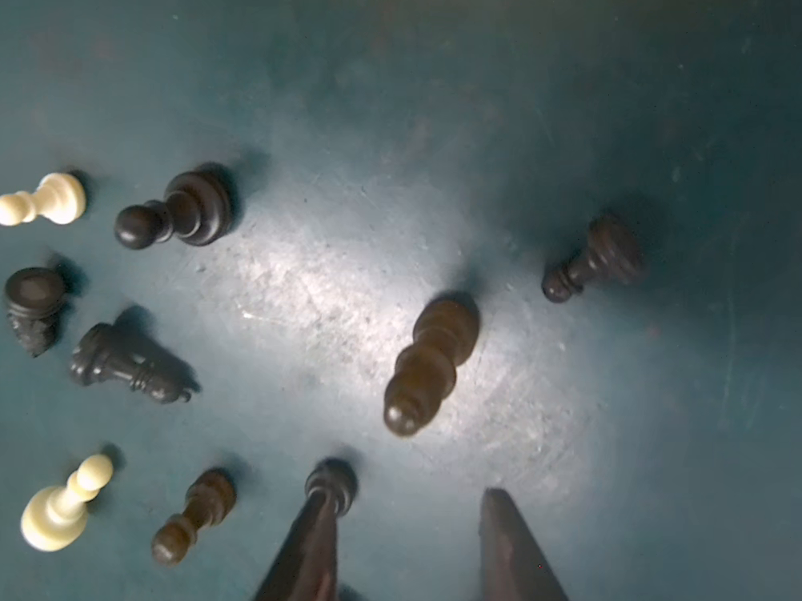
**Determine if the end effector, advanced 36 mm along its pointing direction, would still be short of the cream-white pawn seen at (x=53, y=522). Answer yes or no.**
Yes.

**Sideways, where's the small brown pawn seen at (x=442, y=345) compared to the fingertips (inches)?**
0.5 in to the right or so.

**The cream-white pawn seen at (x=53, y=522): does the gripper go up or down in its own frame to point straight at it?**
Go down.

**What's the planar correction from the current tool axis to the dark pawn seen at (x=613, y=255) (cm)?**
Shift 5.1 cm to the right and 2.4 cm up.

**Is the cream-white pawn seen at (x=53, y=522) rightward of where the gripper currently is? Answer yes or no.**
No.

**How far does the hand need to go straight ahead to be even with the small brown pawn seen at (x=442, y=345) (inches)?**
Approx. 1.8 in.

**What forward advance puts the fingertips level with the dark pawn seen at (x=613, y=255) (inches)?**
1.9 in from the fingertips.

